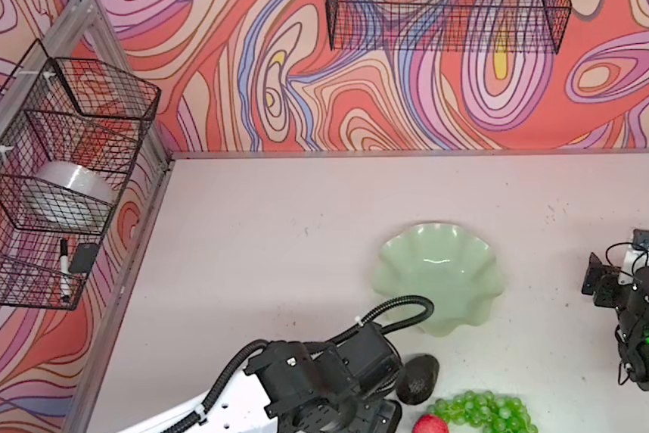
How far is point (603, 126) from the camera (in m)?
1.238
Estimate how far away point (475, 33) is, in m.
1.065
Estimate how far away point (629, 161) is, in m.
1.272
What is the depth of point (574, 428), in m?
0.867
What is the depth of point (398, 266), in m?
1.019
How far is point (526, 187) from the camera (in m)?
1.192
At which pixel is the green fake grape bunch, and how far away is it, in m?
(507, 426), 0.820 m
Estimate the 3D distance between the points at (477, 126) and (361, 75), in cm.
28.9
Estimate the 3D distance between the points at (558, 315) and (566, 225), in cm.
21.7
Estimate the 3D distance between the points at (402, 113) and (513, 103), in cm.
24.0
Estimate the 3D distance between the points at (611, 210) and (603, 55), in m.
0.313
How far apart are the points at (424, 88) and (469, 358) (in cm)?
55.4
